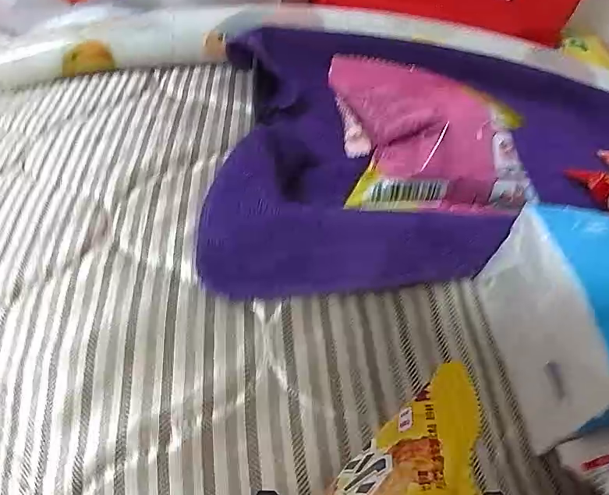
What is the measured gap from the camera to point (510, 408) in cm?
16.9

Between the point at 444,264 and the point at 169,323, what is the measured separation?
11.5cm

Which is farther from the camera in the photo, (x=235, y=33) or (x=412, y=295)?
(x=235, y=33)

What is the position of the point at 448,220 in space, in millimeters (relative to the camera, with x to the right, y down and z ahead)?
(56, -12, 186)

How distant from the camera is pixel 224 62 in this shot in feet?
1.126

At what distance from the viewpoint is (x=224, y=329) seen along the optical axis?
18.4 centimetres

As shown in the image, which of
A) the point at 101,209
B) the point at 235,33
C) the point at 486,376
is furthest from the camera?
the point at 235,33

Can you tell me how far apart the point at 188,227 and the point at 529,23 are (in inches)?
14.12

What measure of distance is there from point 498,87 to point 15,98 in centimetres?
37.0

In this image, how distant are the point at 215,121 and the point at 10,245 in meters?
0.140

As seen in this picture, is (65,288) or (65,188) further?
(65,188)

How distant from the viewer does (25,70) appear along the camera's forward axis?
0.305 m

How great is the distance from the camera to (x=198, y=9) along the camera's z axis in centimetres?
32.2

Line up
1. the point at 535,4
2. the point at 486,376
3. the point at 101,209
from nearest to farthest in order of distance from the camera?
the point at 486,376 → the point at 101,209 → the point at 535,4

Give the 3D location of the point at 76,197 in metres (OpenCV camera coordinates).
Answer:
(-0.121, -0.033, 0.236)

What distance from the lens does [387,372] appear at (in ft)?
0.578

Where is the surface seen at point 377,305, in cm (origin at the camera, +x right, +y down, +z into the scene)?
(3.0, 2.4, 19.8)

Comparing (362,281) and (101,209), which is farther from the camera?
(101,209)

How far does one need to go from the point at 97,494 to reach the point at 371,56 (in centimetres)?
31.5

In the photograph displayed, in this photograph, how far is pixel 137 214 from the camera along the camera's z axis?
0.228 metres

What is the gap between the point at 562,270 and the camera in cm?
15.0

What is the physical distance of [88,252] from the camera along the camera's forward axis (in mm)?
209

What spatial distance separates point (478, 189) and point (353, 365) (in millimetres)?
102
